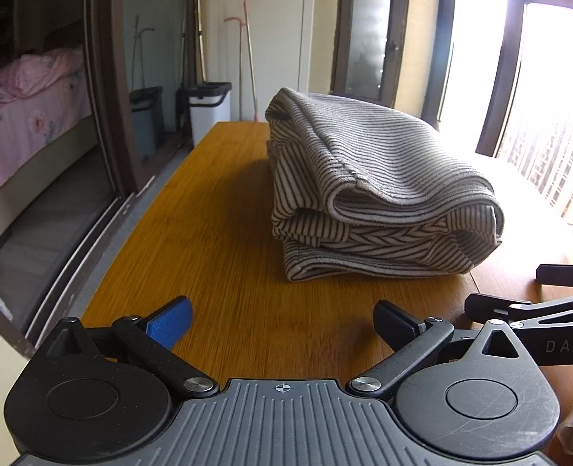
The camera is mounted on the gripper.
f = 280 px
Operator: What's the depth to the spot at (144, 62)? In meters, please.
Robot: Roughly 1.407 m.
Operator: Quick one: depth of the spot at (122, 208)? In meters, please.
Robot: Roughly 0.961 m.
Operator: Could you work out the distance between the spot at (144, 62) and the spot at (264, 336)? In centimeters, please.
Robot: Roughly 194.1 cm.
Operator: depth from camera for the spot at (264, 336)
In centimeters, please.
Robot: Roughly 14.5 cm.
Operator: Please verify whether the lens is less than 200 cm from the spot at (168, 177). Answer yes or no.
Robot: Yes.
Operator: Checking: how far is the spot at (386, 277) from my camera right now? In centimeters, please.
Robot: Roughly 18.1 cm.
